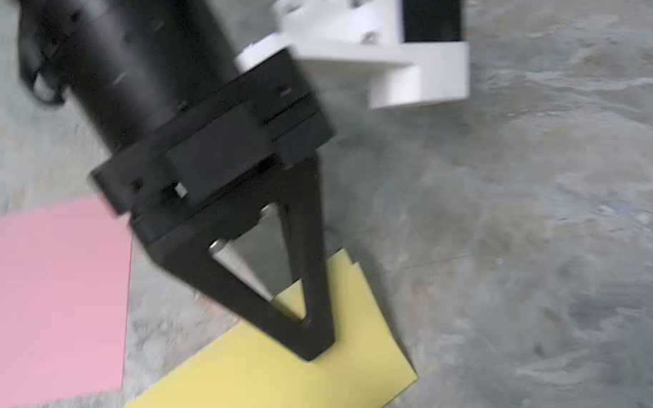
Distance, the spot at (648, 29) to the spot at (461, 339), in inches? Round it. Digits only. 10
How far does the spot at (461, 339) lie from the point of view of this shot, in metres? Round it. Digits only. 0.22
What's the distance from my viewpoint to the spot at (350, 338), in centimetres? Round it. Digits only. 20
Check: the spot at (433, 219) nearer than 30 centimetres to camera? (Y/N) Y.
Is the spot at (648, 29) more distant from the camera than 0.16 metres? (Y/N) Y.
